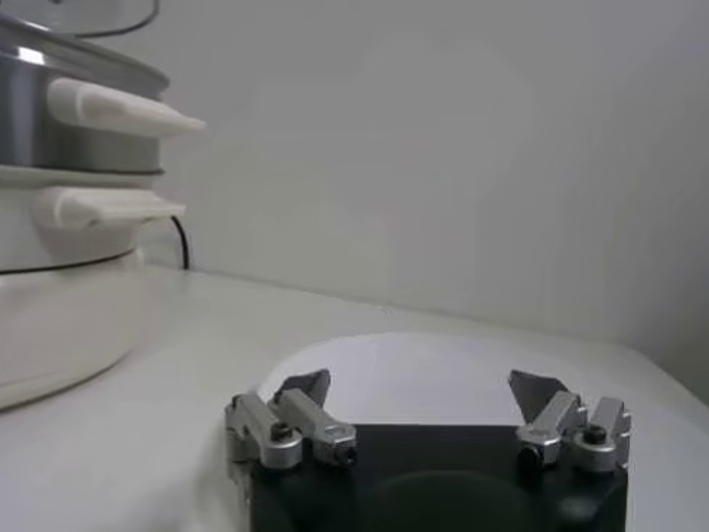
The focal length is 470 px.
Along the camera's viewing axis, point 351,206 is 64.4 cm out.
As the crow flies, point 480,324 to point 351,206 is 23.8 cm.
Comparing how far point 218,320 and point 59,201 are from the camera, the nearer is point 59,201.
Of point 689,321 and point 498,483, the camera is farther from point 689,321.
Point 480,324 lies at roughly 63.3 cm from the camera.
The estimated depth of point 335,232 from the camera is 65.5 cm.
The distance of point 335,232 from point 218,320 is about 21.1 cm.
